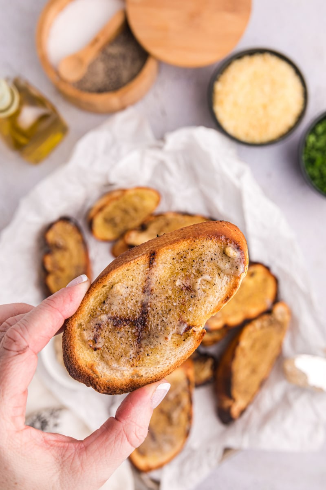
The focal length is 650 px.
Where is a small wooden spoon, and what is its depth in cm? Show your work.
Location: (91, 50)
Edge pixels: (62, 78), (125, 12)
Apparent size = √((125 - 62)² + (78 - 12)²) = 91 px
Real size ≈ 8.5 cm
Depth = focal length · real size / apparent size = 650 · 8.5 / 91 = 60.7 cm
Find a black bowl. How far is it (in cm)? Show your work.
Location: (241, 55)
Edge pixels: (218, 66), (298, 124)
Apparent size = √((298 - 218)² + (124 - 66)²) = 99 px
Real size ≈ 9.5 cm
Depth = focal length · real size / apparent size = 650 · 9.5 / 99 = 62.4 cm
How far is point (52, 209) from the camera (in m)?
0.624
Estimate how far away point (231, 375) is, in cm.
61.9
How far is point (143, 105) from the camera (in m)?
0.649
